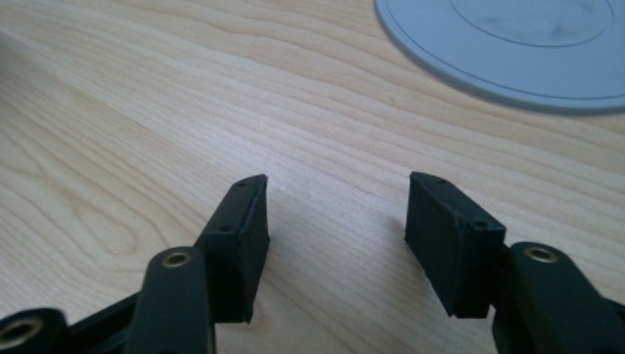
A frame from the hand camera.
> Tell me if the light wooden table at (148,132) is farther away than point (409,18). (yes/no)
no
> Tell me the distance from the viewpoint to the flat grey round disc at (516,52). Reply in plain English.
In camera coordinates, the flat grey round disc at (516,52) has a depth of 0.156 m.
> What's the depth to point (488,154)? Reply in plain English.
From the lens, point (488,154) is about 0.128 m away.
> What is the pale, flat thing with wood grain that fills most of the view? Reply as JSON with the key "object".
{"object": "wooden tabletop"}
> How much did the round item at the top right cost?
I can't tell its price from the photo.
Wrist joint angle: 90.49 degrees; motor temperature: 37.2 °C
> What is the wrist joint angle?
90.49 degrees
> depth from camera for point (204,36)
Reply in plain English.
The camera depth at point (204,36) is 0.167 m.
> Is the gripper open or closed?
It's open.
